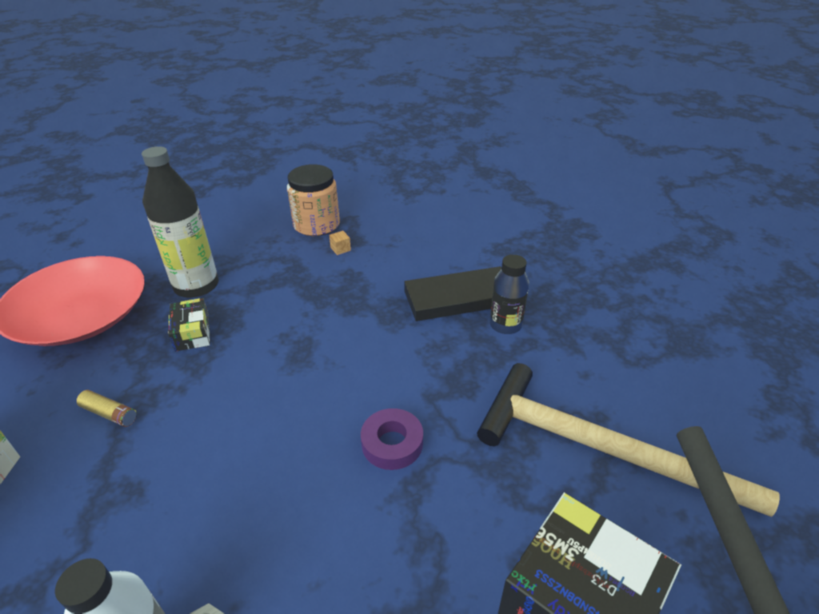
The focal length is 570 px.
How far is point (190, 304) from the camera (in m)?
0.76
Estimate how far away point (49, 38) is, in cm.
184.3
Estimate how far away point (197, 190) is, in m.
1.06
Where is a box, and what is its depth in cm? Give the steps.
Pixel: (189, 324)
Edges: (168, 328), (208, 321)
Size in the image = √((208 - 168)² + (328 - 321)²) = 41 px
Actual size ≈ 4.9 cm
Depth = focal length · actual size / size in the image = 570 · 4.9 / 41 = 68.1 cm
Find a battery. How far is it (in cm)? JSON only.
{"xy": [106, 408], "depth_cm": 64.0}
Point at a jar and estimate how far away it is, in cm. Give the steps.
Pixel: (313, 200)
Edges: (309, 165), (317, 235)
Size in the image = √((317 - 309)² + (235 - 165)²) = 70 px
Actual size ≈ 11.2 cm
Depth = focal length · actual size / size in the image = 570 · 11.2 / 70 = 91.2 cm
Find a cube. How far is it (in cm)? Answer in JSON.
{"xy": [340, 242], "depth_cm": 89.0}
